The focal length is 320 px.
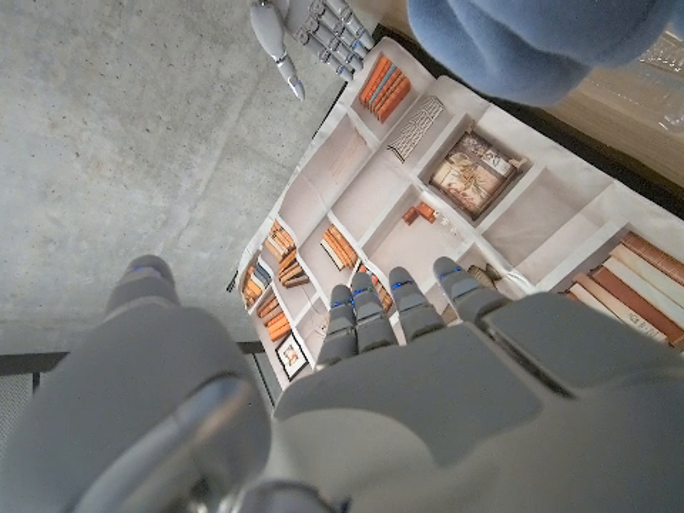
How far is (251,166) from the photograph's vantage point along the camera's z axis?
117.1 cm

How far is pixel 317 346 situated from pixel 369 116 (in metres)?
0.597

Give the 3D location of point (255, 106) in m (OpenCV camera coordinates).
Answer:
(-0.288, -0.453, 1.034)

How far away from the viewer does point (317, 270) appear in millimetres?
897

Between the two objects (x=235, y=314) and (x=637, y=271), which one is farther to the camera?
(x=235, y=314)

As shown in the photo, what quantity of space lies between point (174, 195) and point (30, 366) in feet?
2.753

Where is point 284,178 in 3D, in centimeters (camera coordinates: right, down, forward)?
(-24.2, -29.1, 129.1)

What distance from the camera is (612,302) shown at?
1.657 feet

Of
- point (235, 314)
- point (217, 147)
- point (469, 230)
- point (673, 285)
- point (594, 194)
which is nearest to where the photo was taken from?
point (673, 285)

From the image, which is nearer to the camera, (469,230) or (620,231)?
(620,231)

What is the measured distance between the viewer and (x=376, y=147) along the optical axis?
0.831 m

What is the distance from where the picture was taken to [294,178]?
3.327ft

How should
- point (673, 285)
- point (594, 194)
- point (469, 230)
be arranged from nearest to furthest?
1. point (673, 285)
2. point (594, 194)
3. point (469, 230)

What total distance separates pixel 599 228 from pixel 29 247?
1394 mm

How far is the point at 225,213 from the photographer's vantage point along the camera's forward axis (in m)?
1.246

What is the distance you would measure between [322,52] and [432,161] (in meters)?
0.317

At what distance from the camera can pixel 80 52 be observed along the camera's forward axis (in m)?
0.693

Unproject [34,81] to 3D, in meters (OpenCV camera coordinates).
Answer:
(-0.696, -0.363, 0.671)

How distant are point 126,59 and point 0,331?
3.213 feet

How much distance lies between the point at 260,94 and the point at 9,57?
0.594 m

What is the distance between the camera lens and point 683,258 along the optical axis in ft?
1.536

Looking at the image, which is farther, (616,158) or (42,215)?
(42,215)

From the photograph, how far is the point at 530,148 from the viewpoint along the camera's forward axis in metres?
0.605
